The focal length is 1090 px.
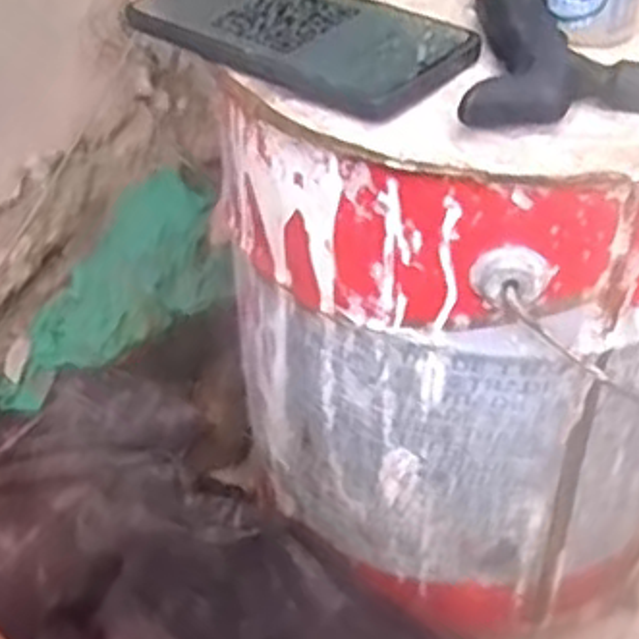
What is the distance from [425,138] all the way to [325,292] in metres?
0.10

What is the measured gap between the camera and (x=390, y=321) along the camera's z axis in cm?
50.0

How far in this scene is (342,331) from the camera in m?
0.52

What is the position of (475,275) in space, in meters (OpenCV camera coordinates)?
(0.066, -0.019, 0.464)

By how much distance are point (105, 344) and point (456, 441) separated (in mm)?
401

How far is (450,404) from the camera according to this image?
52.5cm

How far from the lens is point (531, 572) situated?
2.016 feet

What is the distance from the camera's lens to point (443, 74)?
0.47m

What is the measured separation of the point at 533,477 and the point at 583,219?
0.539ft

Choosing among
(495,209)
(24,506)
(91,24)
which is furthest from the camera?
(91,24)

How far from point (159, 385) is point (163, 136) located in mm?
272

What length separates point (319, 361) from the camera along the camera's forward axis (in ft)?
1.78

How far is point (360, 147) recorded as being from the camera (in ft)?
1.48

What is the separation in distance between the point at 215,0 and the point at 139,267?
0.41 metres

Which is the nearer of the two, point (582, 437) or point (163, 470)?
point (582, 437)

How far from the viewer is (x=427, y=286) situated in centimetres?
47.9

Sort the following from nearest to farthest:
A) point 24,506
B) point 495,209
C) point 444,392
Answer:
1. point 495,209
2. point 444,392
3. point 24,506

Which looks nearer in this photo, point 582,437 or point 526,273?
point 526,273

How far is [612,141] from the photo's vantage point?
0.44m

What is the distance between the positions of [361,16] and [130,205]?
47.2 cm

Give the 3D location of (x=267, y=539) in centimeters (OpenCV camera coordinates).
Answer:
(-3.2, 13.7, 67.6)

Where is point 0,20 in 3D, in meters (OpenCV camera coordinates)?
(-0.273, -0.256, 0.927)
